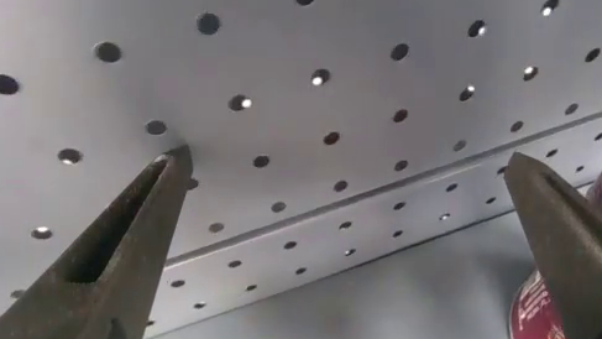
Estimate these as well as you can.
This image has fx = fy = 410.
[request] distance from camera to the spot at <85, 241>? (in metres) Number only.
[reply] 0.087
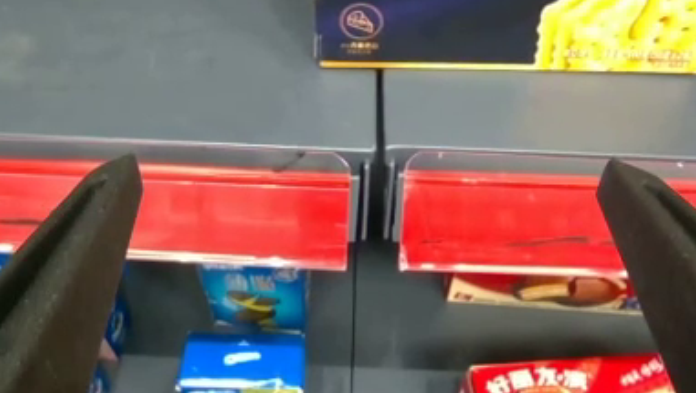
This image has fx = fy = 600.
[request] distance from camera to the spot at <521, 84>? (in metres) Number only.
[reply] 0.255
